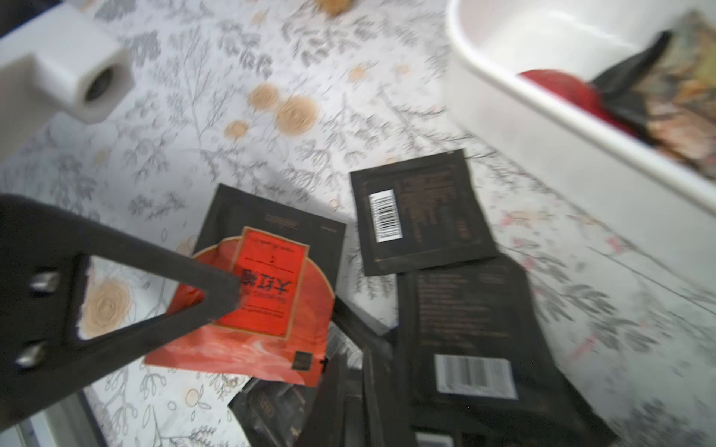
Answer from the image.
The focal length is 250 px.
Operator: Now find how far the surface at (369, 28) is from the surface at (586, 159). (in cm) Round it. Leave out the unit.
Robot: 22
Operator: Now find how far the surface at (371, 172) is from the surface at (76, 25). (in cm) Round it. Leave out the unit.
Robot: 16
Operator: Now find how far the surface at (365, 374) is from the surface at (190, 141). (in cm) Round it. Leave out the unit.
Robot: 24
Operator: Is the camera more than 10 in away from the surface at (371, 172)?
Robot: No.
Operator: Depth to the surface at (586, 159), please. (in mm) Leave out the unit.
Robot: 130
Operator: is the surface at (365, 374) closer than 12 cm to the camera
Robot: Yes.
